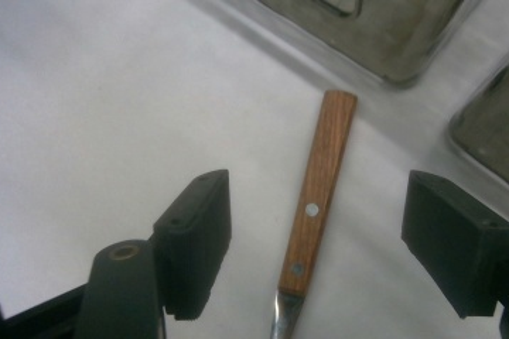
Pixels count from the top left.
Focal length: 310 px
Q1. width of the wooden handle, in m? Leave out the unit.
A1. 0.014

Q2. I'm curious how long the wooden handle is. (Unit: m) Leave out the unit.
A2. 0.097

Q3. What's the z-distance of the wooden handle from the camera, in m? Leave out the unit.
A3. 0.149

